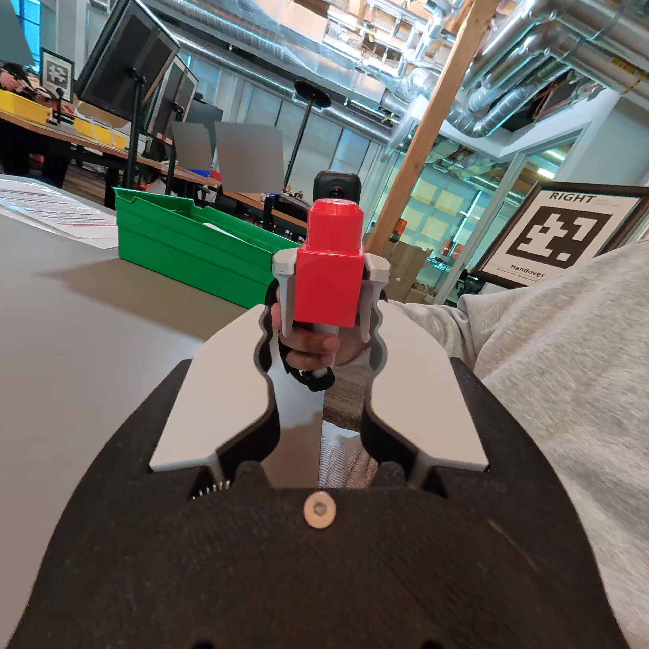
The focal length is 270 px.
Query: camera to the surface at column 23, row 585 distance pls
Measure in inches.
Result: 4.5 inches.
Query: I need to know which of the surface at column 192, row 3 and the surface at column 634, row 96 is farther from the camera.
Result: The surface at column 192, row 3.
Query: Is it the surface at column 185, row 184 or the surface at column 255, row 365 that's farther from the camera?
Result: The surface at column 185, row 184.
